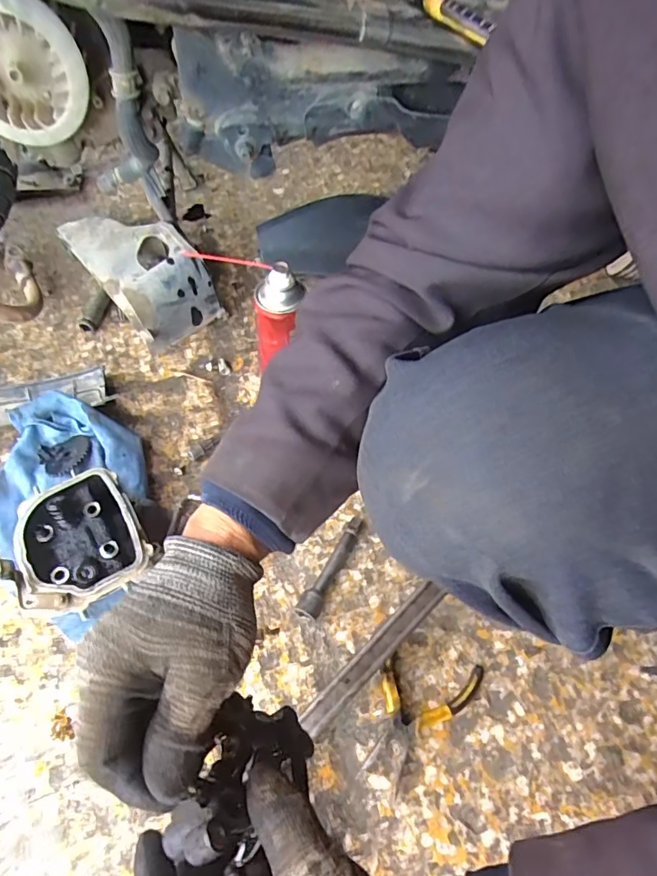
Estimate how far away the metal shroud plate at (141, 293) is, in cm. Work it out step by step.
Edges: (88, 217), (186, 338)
True span ≈ 21.9 cm
Span in the image = √((186 - 88)² + (338 - 217)²) = 156 px
Focal length ≈ 500 px
Distance from the camera = focal length · true span / span in the image = 500 · 21.9 / 156 = 70.2 cm
